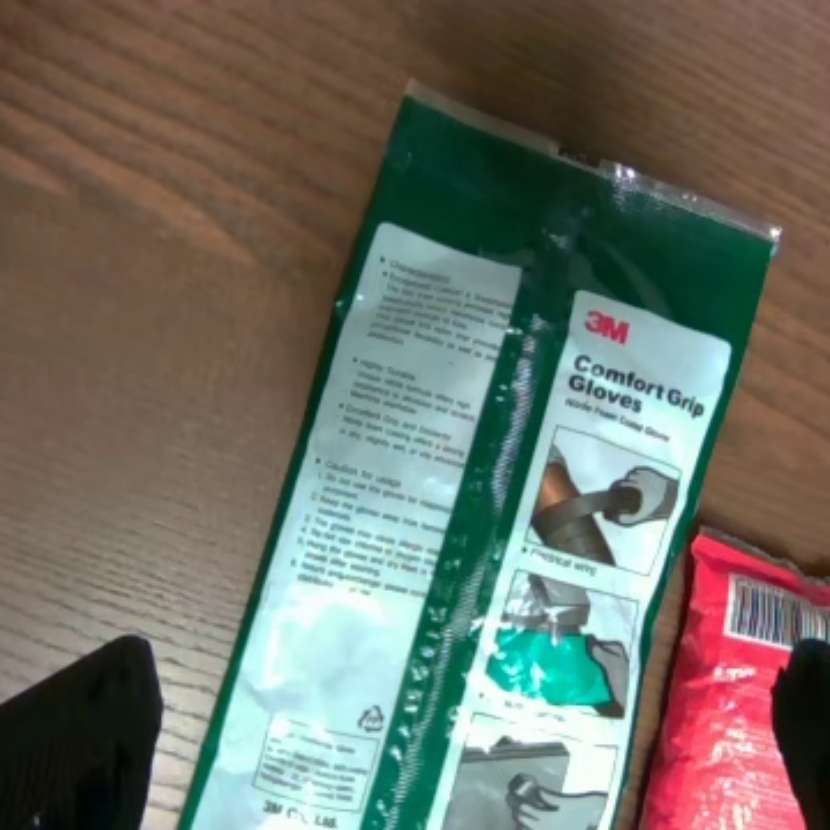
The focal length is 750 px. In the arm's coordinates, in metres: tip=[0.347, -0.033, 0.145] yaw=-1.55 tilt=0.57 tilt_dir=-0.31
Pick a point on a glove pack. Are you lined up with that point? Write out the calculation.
Glove pack: at (483, 508)
Where the gripper would land: (365, 559)
Offset right in the image ≈ 0.037 m
Offset up in the image ≈ 0.016 m
Image right, in the arm's axes = (cos(yaw), sin(yaw)) = (cos(-1.55), sin(-1.55)) = (0.021, -1.000)
Image up, in the arm's axes = (-sin(yaw), cos(yaw)) = (1.000, 0.021)
Move = offset right · image right + offset up · image up = 0.037 · (0.021, -1.000) + 0.016 · (1.000, 0.021) = (0.017, -0.037) m
Target = tip + move = (0.347, -0.033) + (0.017, -0.037) = (0.364, -0.070) m
Distance to move = √(0.017² + (-0.037)²) = 0.041 m
Lined up (within 0.02 m)? 0.041 ≥ 0.02, so no
